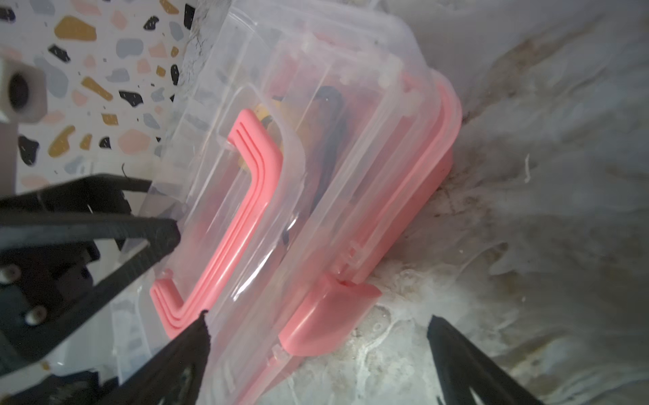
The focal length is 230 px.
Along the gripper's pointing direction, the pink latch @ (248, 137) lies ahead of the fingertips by 0.055 metres.
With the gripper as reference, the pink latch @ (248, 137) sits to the left.
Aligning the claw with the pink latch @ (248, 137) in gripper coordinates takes 0.038 metres to the left and 0.063 metres up.
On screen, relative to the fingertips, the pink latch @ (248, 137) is higher.
